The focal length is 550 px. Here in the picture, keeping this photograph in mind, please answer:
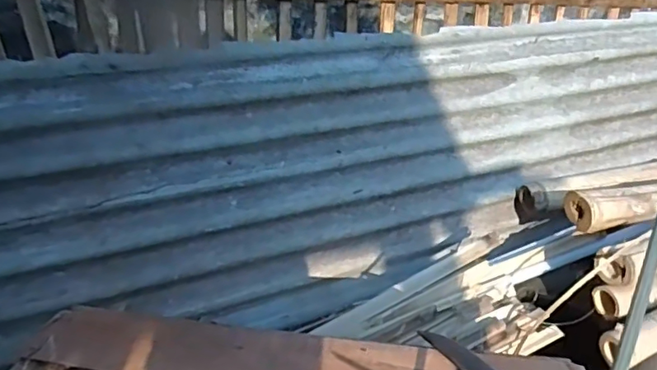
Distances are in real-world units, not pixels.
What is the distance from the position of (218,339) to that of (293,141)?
0.493 meters

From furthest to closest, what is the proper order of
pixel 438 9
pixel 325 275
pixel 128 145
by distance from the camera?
pixel 438 9
pixel 325 275
pixel 128 145

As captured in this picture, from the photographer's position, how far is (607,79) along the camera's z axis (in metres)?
1.199

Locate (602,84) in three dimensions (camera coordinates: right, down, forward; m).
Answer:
(0.649, -0.239, 1.196)

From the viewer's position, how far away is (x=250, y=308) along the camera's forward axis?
1.062 meters

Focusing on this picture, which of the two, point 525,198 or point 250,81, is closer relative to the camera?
point 250,81

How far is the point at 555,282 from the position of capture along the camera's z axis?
1.049 meters

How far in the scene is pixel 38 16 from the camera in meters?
1.017

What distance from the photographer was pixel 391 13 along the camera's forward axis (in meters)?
1.223

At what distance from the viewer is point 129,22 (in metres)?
1.083

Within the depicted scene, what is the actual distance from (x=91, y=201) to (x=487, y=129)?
29.75 inches

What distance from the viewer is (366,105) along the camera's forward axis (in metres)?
1.048

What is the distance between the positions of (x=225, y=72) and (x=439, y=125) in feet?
1.419

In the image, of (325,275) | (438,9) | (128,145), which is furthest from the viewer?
(438,9)

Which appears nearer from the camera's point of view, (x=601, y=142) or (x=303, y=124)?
(x=303, y=124)

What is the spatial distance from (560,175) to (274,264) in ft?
2.221

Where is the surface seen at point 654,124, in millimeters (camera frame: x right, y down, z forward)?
(845, -157, 1287)

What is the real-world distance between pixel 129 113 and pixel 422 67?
530 mm

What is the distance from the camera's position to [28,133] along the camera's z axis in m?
0.914

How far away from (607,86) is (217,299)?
974 millimetres

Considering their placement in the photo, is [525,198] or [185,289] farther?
[525,198]

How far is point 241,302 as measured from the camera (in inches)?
41.46

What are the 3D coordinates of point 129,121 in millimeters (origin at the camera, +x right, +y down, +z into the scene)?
(-318, -107, 960)
